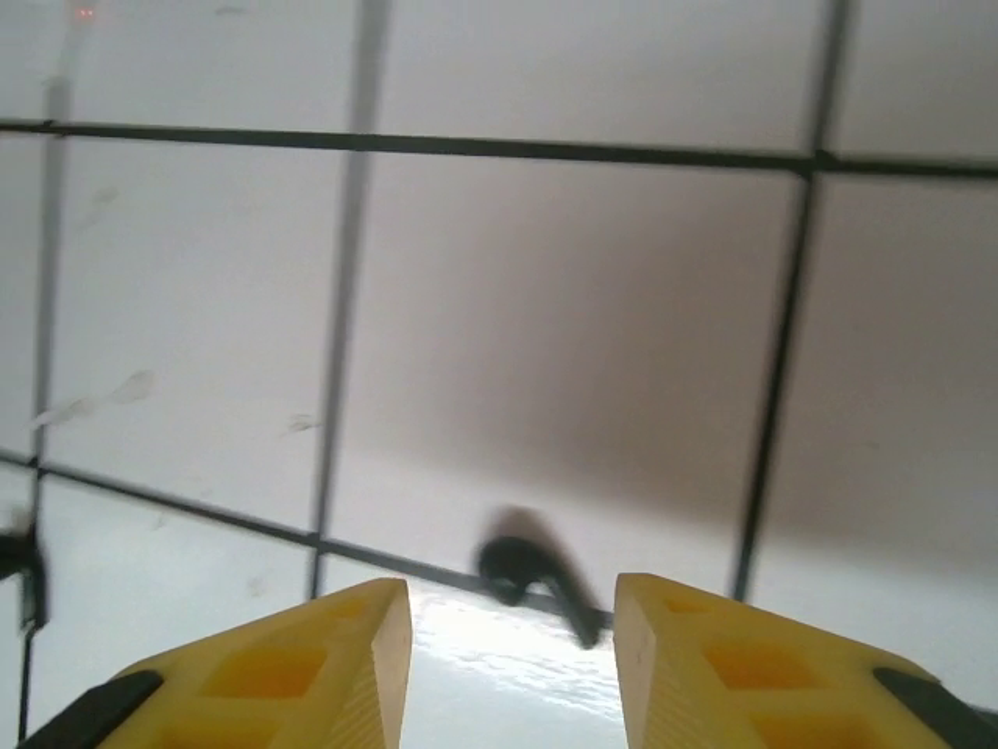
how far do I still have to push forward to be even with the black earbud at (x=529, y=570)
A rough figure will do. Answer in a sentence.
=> Depth-wise, along the approach, the black earbud at (x=529, y=570) lies in front of the fingers by 4 centimeters.
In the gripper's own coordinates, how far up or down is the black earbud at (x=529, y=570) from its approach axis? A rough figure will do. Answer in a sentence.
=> In the end effector's frame, the vertical correction needed to align with the black earbud at (x=529, y=570) is 3 centimeters down.
